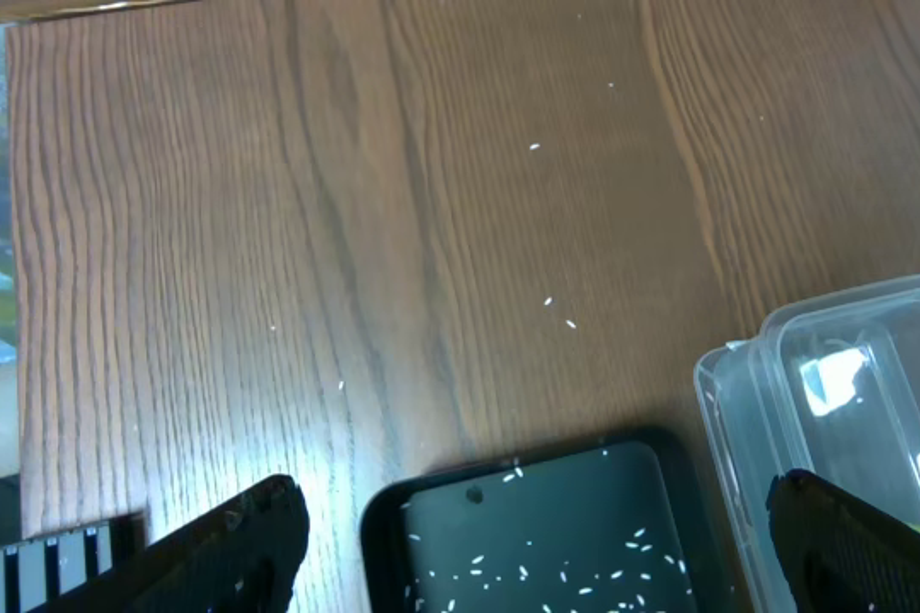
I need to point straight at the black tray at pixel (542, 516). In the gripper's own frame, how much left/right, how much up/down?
Go 5 millimeters to the right and 186 millimeters down.

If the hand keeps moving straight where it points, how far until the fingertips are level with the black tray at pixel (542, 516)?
172 millimeters more.

